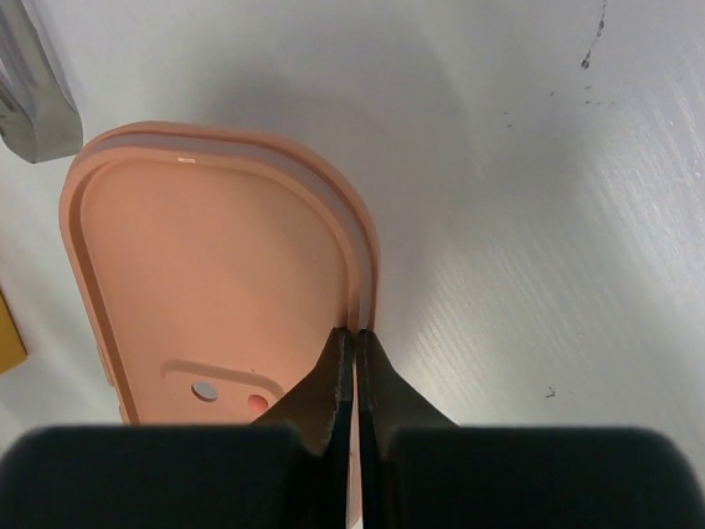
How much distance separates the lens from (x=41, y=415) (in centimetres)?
31.3

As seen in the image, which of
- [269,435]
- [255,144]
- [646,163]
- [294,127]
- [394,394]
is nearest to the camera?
[269,435]

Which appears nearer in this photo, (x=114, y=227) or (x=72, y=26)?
(x=114, y=227)

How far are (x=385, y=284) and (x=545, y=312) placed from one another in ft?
0.204

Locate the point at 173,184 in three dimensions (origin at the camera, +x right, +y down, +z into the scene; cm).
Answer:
(-5.0, -2.2, 13.7)

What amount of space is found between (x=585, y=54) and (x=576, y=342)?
0.100m

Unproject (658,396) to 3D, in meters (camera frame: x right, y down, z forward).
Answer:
(0.114, 0.049, 0.176)

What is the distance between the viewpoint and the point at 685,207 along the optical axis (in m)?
0.153

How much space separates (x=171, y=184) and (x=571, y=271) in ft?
0.445

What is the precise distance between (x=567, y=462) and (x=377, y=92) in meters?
0.160

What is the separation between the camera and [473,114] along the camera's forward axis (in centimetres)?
16.5

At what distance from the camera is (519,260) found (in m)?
0.177

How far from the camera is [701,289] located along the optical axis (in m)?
0.159

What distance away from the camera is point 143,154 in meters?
0.131

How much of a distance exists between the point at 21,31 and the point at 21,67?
0.016m

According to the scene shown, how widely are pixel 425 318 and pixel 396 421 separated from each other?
11.9 centimetres

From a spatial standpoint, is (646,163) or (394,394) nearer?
(394,394)

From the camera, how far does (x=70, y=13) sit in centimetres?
20.5

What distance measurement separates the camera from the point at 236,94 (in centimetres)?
19.2

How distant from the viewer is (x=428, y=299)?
0.636ft

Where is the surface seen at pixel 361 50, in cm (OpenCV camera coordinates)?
(0.3, -7.5, 17.1)

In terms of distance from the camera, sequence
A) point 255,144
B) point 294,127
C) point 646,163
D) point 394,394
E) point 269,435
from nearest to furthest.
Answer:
point 269,435 < point 394,394 < point 255,144 < point 646,163 < point 294,127

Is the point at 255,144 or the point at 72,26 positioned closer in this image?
the point at 255,144
